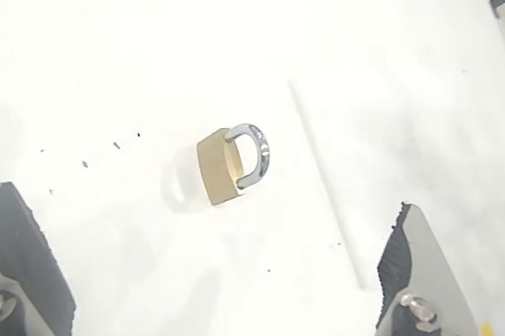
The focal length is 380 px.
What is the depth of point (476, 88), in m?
0.55
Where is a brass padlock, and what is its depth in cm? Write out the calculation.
Pixel: (220, 163)
Edges: (222, 128), (244, 189)
Size in the image = sqrt((244 - 222)**2 + (189 - 128)**2) = 65 px
Actual size ~ 4.0 cm
Depth = focal length * actual size / size in the image = 380 * 4.0 / 65 = 23.4 cm
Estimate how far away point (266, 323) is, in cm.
26.5
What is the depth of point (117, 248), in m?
0.22
